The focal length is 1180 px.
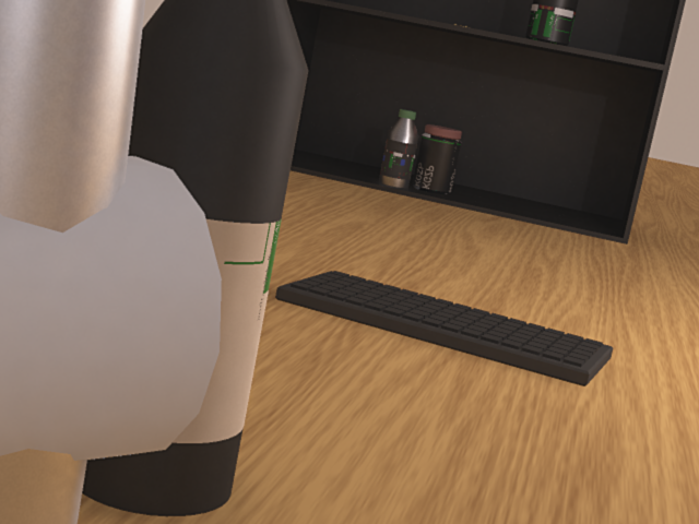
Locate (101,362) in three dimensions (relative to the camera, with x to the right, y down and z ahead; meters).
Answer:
(-0.062, 0.025, 0.296)

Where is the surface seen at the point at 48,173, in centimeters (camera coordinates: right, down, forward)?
(-7.4, -2.2, 28.8)

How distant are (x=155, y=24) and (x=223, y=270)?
124 millimetres

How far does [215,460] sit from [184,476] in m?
0.019

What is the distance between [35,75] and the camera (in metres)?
0.282

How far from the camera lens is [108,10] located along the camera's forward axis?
0.959ft

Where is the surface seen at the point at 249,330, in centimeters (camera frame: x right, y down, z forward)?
(-5.1, 3.5, 60.1)

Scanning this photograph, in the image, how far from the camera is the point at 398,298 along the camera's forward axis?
114.0cm

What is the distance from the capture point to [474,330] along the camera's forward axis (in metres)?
1.072

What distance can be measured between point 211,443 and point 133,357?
30.7 cm

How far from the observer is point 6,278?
0.277m

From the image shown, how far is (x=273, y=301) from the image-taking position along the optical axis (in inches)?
43.40

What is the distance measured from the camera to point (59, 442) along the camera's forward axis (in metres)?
0.305

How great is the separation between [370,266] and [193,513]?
77.6cm

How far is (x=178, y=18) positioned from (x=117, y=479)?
232 mm

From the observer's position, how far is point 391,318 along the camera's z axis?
107.1 centimetres

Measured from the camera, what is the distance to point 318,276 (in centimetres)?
117.0
